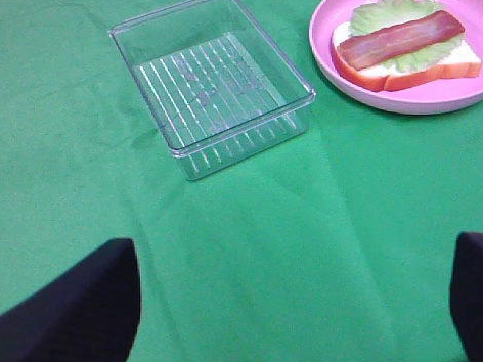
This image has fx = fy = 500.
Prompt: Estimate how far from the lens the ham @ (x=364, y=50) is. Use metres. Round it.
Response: 0.50 metres

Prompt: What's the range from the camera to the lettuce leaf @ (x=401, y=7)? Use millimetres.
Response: 544 millimetres

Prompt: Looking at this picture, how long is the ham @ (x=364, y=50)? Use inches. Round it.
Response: 5 inches

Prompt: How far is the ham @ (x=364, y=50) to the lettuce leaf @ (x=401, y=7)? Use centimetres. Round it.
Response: 8 centimetres

